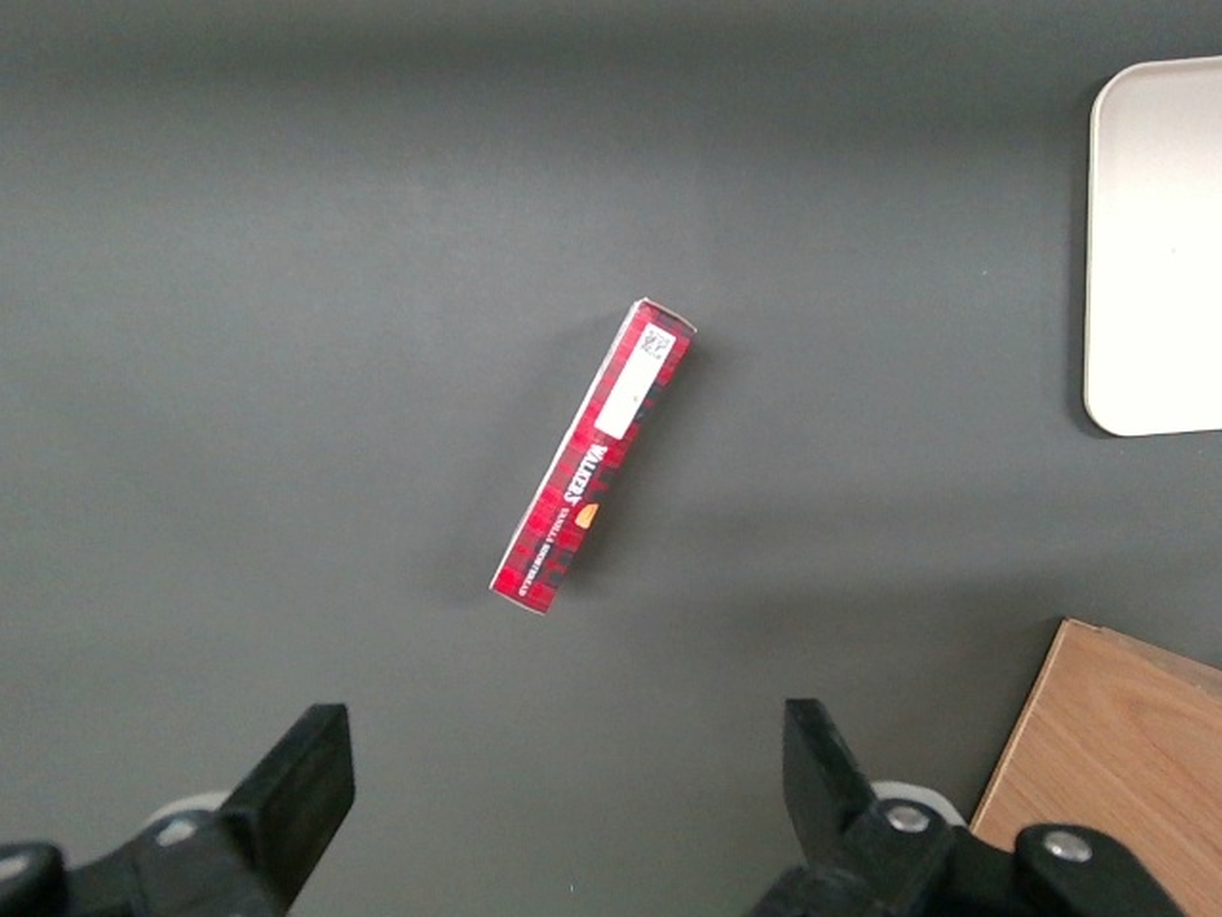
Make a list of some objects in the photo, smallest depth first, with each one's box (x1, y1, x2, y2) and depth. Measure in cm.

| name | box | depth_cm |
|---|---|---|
| wooden block | [972, 621, 1222, 917] | 49.4 |
| white plastic tray | [1085, 57, 1222, 436] | 55.2 |

